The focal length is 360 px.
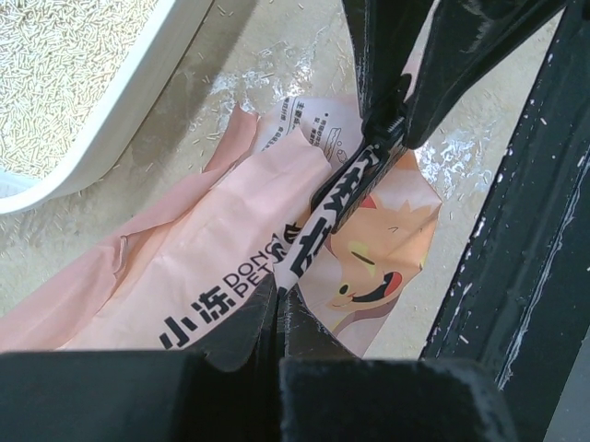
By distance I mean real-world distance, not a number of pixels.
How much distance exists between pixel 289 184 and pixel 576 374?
0.278 m

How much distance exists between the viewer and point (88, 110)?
27.6 centimetres

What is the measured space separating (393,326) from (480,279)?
0.080m

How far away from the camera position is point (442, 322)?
28.2 cm

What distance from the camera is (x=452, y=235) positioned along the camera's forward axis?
28.9 centimetres

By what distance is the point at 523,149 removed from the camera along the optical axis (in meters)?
0.293

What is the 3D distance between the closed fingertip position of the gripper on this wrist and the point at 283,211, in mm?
39

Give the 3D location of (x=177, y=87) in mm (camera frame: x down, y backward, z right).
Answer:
(-110, -288, -99)

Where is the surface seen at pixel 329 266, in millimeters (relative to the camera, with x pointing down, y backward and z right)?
(20, -165, 13)

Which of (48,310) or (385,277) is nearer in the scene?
(48,310)

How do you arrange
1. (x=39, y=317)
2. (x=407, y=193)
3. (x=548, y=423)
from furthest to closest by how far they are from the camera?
(x=548, y=423), (x=407, y=193), (x=39, y=317)

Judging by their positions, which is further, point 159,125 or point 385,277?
point 159,125

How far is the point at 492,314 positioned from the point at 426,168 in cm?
12.8

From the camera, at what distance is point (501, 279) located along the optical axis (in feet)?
0.933

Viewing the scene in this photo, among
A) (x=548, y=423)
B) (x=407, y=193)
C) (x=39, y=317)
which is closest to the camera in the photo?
(x=39, y=317)

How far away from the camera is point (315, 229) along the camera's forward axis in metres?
0.132

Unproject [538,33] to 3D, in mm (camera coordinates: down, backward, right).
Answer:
(-163, -304, 204)

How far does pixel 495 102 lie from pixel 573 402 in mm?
247

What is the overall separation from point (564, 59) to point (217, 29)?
0.292m

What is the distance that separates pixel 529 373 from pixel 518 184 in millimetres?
149

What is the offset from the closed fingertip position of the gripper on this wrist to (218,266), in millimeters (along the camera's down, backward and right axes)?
(-6, -10, -28)

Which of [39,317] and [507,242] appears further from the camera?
[507,242]

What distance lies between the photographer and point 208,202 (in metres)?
0.176

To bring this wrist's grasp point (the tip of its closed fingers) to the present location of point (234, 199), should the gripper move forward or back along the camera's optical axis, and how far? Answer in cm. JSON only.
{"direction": "forward", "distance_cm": 2.9}

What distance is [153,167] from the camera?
0.928ft

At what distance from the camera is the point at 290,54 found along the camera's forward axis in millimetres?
293

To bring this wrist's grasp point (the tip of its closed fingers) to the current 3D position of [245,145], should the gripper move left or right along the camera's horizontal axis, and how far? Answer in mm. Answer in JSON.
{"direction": "left", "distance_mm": 25}
